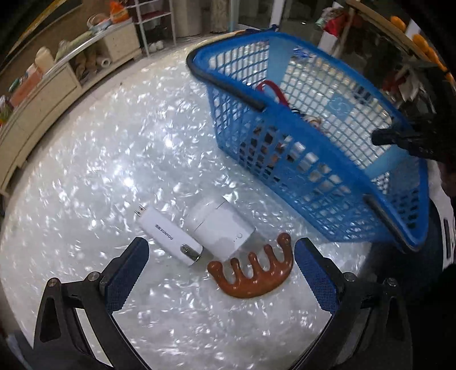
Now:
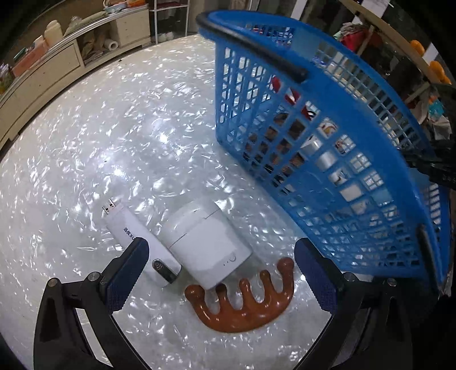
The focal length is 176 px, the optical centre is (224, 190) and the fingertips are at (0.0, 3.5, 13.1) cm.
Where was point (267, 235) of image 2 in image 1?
[267, 217]
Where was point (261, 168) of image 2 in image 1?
[254, 166]
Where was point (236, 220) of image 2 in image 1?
[241, 208]
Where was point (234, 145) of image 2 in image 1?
[232, 149]
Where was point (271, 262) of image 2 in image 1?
[273, 238]
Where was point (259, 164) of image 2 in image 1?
[252, 163]
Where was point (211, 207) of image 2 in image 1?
[220, 200]
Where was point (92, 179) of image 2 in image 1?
[121, 192]
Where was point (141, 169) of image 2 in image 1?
[161, 178]
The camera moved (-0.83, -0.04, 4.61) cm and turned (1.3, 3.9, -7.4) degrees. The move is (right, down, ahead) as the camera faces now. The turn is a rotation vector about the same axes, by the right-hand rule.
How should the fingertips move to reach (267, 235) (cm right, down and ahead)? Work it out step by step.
In image 1: (267, 217)
Lens distortion: small
With the camera's turn undone = (267, 217) rotated by (-1.3, -3.9, 7.4) degrees = (251, 225)
Shift in x = 251 - 267 = -16 px
Pixels from centre = 251 - 224 = 27 px
Depth = (focal length * move right - pixels from centre * move ahead) / shift = (176 * (-0.83) - 27 * 4.61) / (-16) = (-146.08 - 124.47) / (-16) = -270.55 / (-16) = 16.9 cm
Right of the camera ~ 4.4 cm
Down from the camera ~ 4.6 cm
Offset = (right, down, depth) - fingertips = (4.4, 4.6, 16.9) - (0.0, 3.5, 13.1) = (4.4, 1.1, 3.8) cm
Between the fingers? no
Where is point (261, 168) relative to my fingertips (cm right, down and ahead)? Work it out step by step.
In image 1: (254, 166)
Lens distortion: small
With the camera's turn undone = (254, 166) rotated by (-1.3, -3.9, 7.4) degrees = (244, 174)
Shift in x = 244 - 261 = -17 px
Pixels from centre = 244 - 224 = 20 px
Depth = (focal length * move right - pixels from centre * move ahead) / shift = (176 * (-0.83) - 20 * 4.61) / (-17) = (-146.08 - 92.2) / (-17) = -238.28 / (-17) = 14.0 cm
Right of the camera = (x - centre x) * depth / focal length = (261 - 224) * 14.0 / 176 = 2.9 cm
Down from the camera = (y - centre y) * depth / focal length = (168 - 190) * 14.0 / 176 = -1.8 cm
Offset = (right, down, depth) - fingertips = (2.9, -1.8, 14.0) - (0.0, 3.5, 13.1) = (2.9, -5.3, 0.9) cm
Between the fingers? no
